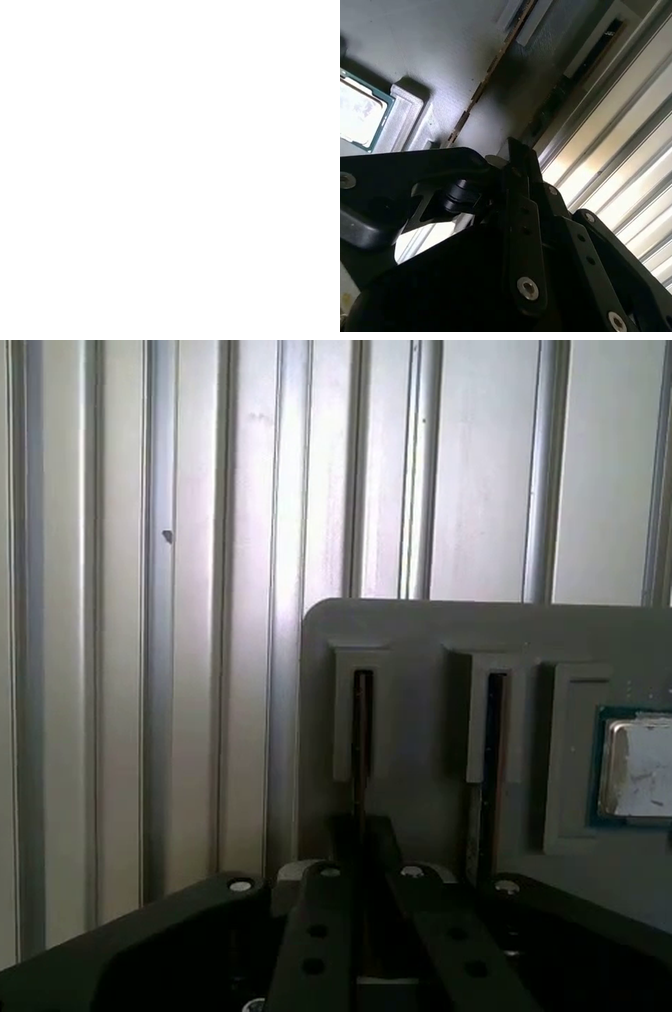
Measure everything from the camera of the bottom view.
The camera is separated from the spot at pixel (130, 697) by 17.1 centimeters.
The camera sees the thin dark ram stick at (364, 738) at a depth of 16.1 centimeters.
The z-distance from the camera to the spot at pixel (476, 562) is 17.4 centimeters.
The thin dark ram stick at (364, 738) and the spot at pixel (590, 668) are 6.8 centimeters apart.
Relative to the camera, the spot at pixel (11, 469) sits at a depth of 16.3 centimeters.
